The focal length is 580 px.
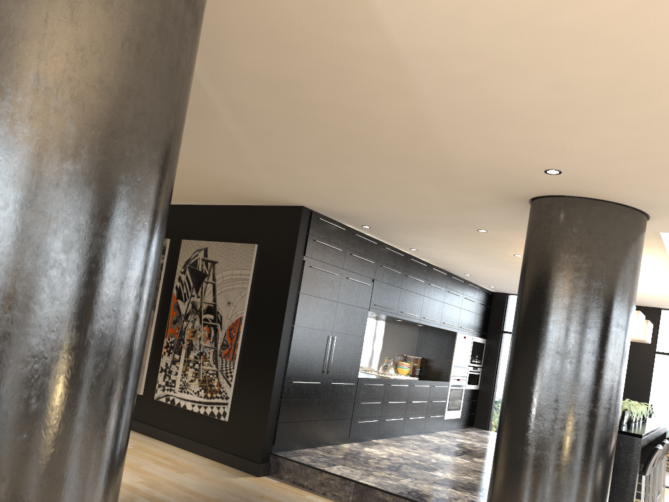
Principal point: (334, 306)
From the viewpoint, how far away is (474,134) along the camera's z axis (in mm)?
3218

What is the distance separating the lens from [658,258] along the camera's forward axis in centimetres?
559

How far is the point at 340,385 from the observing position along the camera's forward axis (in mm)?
6713

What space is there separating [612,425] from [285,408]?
3077 millimetres

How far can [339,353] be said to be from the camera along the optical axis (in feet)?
21.7

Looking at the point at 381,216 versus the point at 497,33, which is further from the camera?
the point at 381,216

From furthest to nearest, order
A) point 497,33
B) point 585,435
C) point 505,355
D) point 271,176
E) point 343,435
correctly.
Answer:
point 505,355 → point 343,435 → point 271,176 → point 585,435 → point 497,33

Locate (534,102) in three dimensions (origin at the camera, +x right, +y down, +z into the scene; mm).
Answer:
(937, -954, 2699)

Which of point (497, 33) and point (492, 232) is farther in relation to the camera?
point (492, 232)

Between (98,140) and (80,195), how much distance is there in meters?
0.11

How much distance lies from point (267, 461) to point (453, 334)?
15.2ft

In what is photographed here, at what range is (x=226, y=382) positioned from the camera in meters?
6.04

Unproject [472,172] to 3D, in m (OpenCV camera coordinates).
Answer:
(0.93, -0.90, 3.88)

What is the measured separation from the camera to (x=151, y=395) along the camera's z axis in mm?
6713

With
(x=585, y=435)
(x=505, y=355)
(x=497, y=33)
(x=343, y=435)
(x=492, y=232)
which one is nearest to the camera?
(x=497, y=33)

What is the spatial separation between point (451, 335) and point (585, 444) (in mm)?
5514

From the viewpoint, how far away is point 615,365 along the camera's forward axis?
4061 millimetres

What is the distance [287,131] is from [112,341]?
2.80m

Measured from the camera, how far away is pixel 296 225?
19.1ft

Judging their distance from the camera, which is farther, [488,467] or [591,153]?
[488,467]

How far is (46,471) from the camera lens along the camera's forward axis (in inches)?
40.6

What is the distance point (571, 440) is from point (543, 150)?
6.48 ft

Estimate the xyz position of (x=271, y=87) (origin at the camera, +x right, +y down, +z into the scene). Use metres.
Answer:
(-0.33, -1.15, 3.03)
